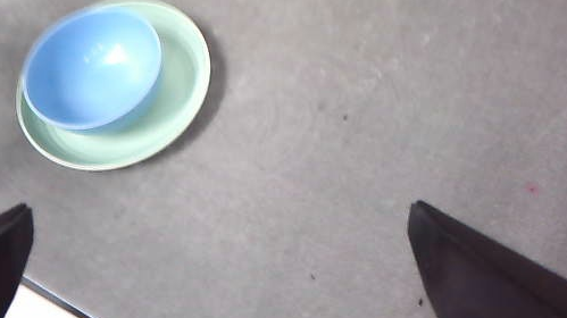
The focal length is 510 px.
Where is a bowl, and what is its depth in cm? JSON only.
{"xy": [91, 68], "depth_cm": 53.6}
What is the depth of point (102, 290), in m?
0.433
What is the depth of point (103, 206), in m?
0.472
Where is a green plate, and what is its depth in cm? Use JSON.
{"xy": [99, 151], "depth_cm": 50.1}
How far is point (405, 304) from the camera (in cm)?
39.0
